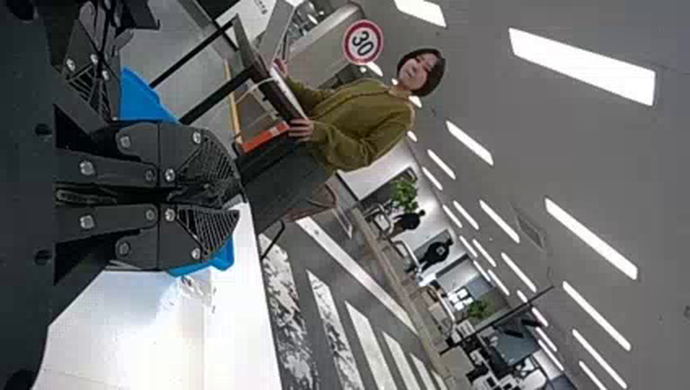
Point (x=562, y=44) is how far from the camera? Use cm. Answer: 251.1 cm
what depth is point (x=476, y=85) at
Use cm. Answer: 428.5 cm
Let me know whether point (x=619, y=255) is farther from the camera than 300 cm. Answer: yes
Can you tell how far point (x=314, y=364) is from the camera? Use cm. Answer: 237.5 cm
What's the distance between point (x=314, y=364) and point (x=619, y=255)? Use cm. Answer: 333.4 cm
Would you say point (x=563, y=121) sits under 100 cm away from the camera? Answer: no
